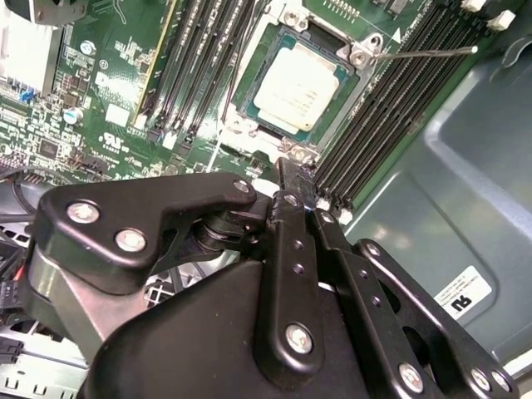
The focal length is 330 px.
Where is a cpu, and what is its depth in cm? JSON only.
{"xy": [303, 87], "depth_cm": 20.0}
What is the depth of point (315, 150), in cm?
22.9
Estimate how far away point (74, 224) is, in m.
0.07
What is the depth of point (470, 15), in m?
0.18
